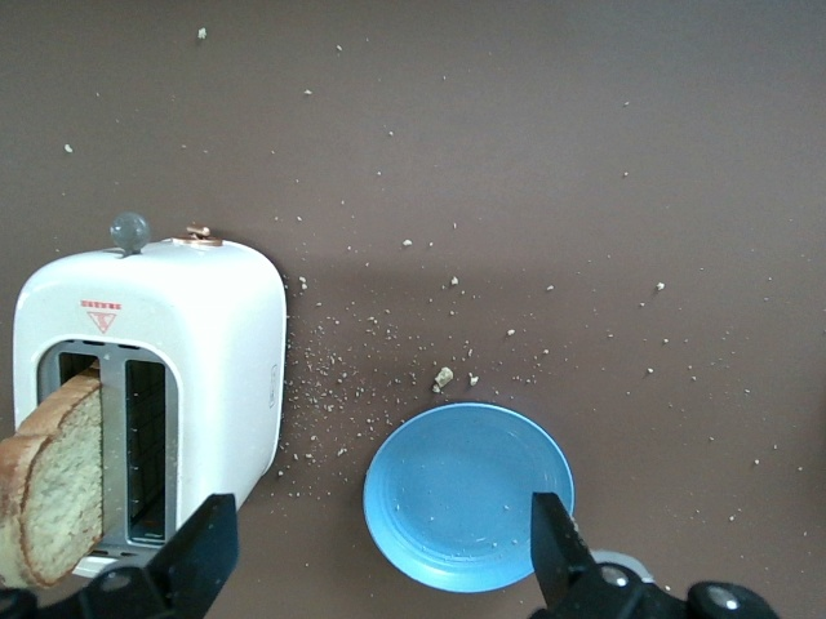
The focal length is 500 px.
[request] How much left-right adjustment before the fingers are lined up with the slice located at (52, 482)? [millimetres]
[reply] The lateral offset of the slice located at (52, 482) from the gripper fingertips is 190 mm left.
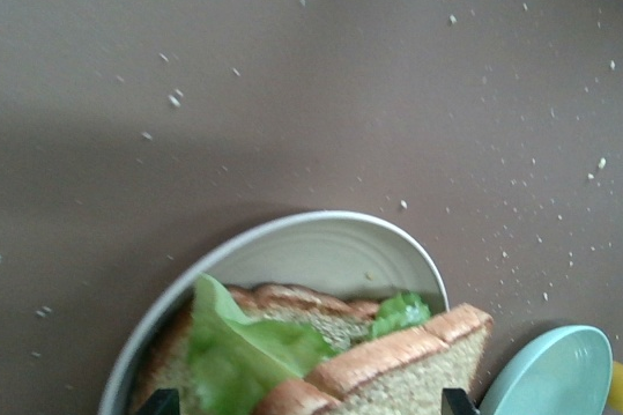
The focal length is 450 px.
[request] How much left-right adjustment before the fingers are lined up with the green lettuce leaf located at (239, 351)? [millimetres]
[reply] The lateral offset of the green lettuce leaf located at (239, 351) from the gripper fingertips is 33 mm left.
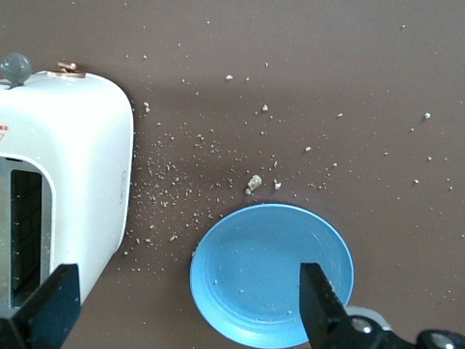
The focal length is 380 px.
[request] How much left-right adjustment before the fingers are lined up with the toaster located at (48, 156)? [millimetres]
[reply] The lateral offset of the toaster located at (48, 156) from the gripper fingertips is 115 mm left.
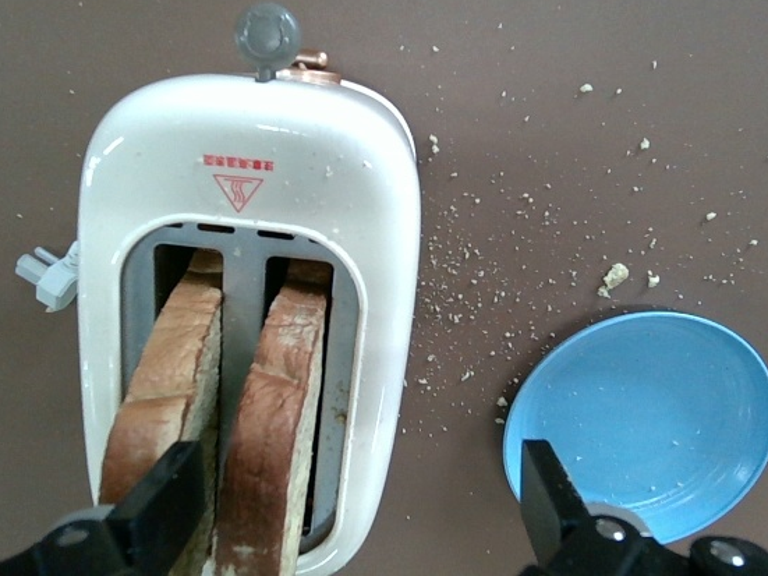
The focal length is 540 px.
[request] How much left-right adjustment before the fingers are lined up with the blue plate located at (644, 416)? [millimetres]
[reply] The lateral offset of the blue plate located at (644, 416) from the gripper fingertips is 194 mm right.
